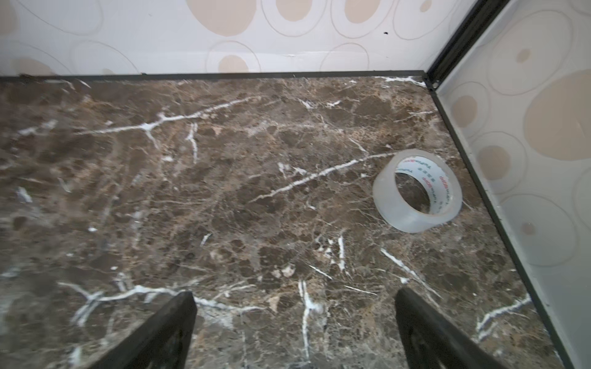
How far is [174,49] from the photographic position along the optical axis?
1.189 ft

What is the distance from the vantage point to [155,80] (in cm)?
35.6

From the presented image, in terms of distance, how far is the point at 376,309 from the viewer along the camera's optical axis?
241 mm

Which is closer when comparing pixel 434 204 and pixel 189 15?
pixel 434 204

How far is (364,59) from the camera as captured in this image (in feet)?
1.37

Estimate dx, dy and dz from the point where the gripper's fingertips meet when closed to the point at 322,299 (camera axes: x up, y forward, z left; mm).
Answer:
(-77, 148, -32)

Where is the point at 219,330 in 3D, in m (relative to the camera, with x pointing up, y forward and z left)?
(-0.149, 0.222, 0.082)

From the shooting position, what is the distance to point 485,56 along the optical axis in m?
0.36

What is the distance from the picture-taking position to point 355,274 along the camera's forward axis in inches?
10.06

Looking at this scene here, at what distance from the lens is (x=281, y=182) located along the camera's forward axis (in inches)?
11.72

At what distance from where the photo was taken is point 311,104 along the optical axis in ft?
1.19

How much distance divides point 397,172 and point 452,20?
11.44 inches

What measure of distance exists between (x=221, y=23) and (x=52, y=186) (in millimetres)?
324

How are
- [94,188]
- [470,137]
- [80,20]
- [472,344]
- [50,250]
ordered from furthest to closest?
[470,137]
[80,20]
[94,188]
[50,250]
[472,344]

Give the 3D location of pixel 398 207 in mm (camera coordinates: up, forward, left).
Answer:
(-29, 259, -129)

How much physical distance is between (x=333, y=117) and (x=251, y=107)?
13.9 centimetres

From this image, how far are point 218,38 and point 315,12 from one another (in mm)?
170

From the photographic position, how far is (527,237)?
0.32m

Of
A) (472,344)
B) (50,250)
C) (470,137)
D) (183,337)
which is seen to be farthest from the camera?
(470,137)

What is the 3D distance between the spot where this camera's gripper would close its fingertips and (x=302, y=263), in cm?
16.7

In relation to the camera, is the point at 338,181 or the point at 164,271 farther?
the point at 338,181

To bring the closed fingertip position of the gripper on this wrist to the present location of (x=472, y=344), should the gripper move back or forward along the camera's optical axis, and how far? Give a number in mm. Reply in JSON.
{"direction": "back", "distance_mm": 30}

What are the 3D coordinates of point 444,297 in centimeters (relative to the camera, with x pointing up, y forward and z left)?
(-13.1, 25.2, -18.3)

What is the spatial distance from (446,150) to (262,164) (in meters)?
0.30

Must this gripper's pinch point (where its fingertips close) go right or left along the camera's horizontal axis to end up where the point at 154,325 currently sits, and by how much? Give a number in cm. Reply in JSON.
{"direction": "left", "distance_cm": 4.9}

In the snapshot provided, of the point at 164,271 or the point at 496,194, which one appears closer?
the point at 164,271

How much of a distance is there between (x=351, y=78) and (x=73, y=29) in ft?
1.51
